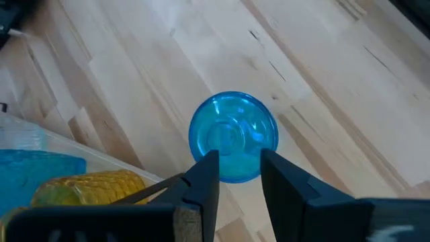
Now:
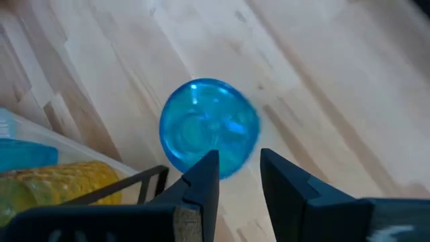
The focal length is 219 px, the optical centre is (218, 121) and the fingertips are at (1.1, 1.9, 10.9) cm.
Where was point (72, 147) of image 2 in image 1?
[99, 158]
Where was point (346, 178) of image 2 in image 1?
[359, 180]
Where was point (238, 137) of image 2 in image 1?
[262, 142]
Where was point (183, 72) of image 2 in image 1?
[202, 88]
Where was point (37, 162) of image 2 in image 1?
[69, 171]
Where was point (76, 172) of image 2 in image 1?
[109, 179]
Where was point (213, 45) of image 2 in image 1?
[229, 61]
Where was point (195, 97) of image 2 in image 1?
[220, 108]
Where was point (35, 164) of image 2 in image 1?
[68, 173]
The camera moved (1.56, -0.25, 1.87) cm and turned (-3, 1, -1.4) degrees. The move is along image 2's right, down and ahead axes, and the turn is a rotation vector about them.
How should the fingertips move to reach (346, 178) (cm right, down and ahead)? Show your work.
Match in image 1: (359, 180)
Lens distortion: small
Without the rotation = (359, 180) rotated by (3, -1, 1.4) degrees = (351, 171)
Parallax in y = 171 − 178 = -7 px, too small to triangulate
Depth by eye ≈ 18.8 cm
Right of the camera = (x − centre x) × depth ÷ focal length = (346 − 218) × 18.8 ÷ 219 = 11.0 cm
Down from the camera = (y − centre y) × depth ÷ focal length = (178 − 121) × 18.8 ÷ 219 = 4.9 cm
Offset = (right, down, depth) − fingertips = (11.0, 4.9, 18.8) − (1.1, 1.9, 10.9) = (9.9, 3.0, 7.9) cm
Between the fingers? no
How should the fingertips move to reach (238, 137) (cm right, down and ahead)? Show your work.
Match in image 1: (262, 142)
Lens distortion: small
Without the rotation = (262, 142) rotated by (3, -1, 1.4) degrees = (257, 131)
Parallax in x = 257 − 238 = 19 px
Pixels from centre = 257 − 218 = 39 px
Depth = (focal length × move right − pixels from centre × move ahead) ÷ parallax = (219 × 1.56 − 39 × 1.87) ÷ 19 = (341.64 − 72.93) ÷ 19 = 268.71 ÷ 19 = 14.1 cm
Right of the camera = (x − centre x) × depth ÷ focal length = (238 − 218) × 14.1 ÷ 219 = 1.3 cm
Down from the camera = (y − centre y) × depth ÷ focal length = (137 − 121) × 14.1 ÷ 219 = 1.0 cm
Offset = (right, down, depth) − fingertips = (1.3, 1.0, 14.1) − (1.1, 1.9, 10.9) = (0.2, -0.9, 3.2) cm
Between the fingers? no
